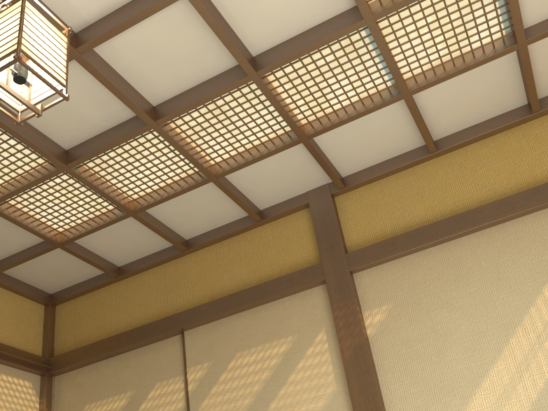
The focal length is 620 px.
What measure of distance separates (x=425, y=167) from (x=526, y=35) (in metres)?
1.18

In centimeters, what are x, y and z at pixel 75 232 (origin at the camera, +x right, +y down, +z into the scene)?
(-156, 21, 482)

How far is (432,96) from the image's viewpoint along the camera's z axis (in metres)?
4.18

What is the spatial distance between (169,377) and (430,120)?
277cm

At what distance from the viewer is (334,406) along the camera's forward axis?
4.14 meters

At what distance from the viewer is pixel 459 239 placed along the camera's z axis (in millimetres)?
4262

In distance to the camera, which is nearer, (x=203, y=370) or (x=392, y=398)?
(x=392, y=398)

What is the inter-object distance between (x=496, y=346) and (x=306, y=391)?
1.28 m

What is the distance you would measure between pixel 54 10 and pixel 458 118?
9.04 feet

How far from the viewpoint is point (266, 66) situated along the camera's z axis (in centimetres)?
361

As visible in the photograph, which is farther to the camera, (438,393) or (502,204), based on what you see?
(502,204)

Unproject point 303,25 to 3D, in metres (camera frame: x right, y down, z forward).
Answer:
(0.17, -1.02, 3.56)

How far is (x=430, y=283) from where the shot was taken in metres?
4.22

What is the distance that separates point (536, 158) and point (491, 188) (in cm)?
35

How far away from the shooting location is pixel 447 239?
426 cm

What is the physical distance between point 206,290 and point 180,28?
2.31 meters

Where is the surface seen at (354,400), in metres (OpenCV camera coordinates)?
(0.52, 1.26, 4.02)

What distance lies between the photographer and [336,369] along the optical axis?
4244mm

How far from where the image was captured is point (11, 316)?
527cm

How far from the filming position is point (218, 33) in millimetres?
3340

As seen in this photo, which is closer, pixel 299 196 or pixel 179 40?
pixel 179 40

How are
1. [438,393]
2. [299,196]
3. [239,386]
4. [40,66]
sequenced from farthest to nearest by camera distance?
[299,196], [239,386], [438,393], [40,66]

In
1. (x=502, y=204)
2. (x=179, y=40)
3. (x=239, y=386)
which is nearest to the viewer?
(x=179, y=40)
